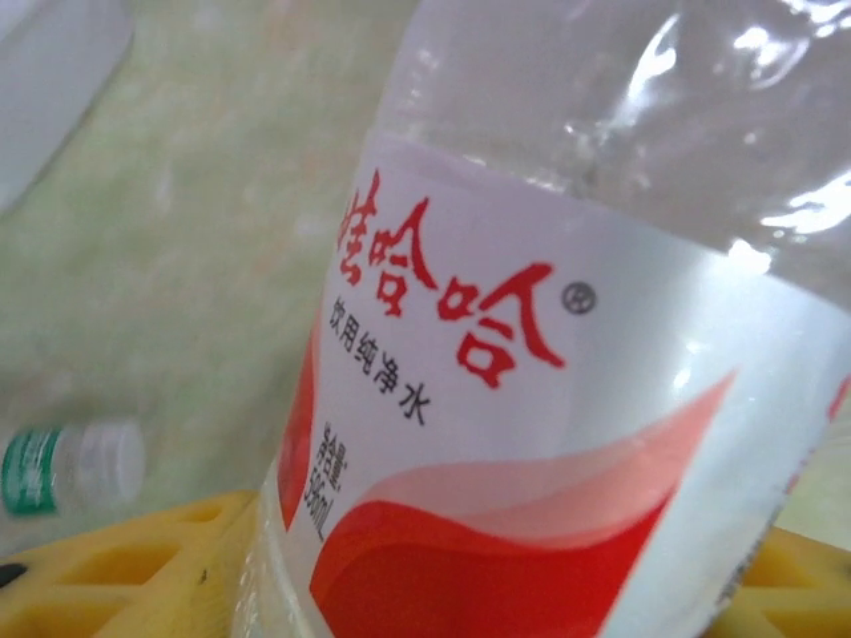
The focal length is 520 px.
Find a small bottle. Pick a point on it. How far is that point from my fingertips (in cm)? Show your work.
Where the fingertips would meet: at (431, 482), depth ≈ 9.5 cm
Small bottle: at (67, 465), depth ≈ 23.2 cm
Ahead = object depth - fingertip depth = 23.2 - 9.5 = 13.7 cm
Right of the fingertips ≈ -16.2 cm
Down from the fingertips ≈ 3.6 cm
Distance = √(ahead² + right² + down²) = √(13.7² + (-16.2)² + 3.6²) = 21.5 cm
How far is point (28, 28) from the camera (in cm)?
29.6
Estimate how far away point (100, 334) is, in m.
0.304
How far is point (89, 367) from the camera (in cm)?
29.5
